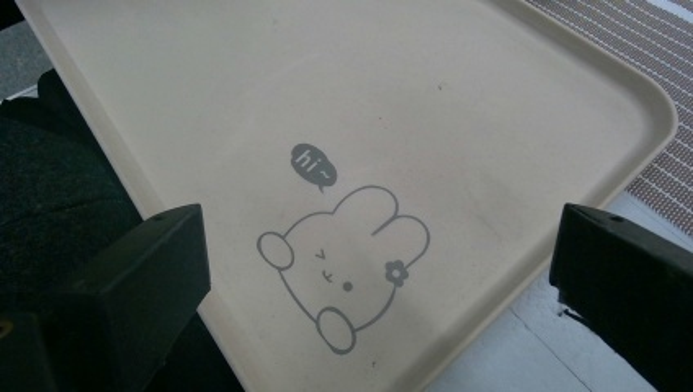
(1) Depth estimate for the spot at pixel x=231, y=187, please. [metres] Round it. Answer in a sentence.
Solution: From the viewpoint of this photo, the spot at pixel x=231, y=187 is 0.19 metres away.
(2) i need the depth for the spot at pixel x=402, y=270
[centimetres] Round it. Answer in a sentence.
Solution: Seen from the camera, the spot at pixel x=402, y=270 lies at a depth of 17 centimetres.
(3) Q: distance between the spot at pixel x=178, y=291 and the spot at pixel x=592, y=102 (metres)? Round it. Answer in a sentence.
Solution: The real-world distance between the spot at pixel x=178, y=291 and the spot at pixel x=592, y=102 is approximately 0.24 metres.
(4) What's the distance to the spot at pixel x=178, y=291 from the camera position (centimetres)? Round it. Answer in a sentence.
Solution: The spot at pixel x=178, y=291 lies at roughly 8 centimetres from the camera.
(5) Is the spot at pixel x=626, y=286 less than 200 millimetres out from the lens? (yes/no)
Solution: yes
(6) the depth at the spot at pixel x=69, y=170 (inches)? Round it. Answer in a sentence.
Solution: Along the camera's viewing axis, the spot at pixel x=69, y=170 is 8 inches out.
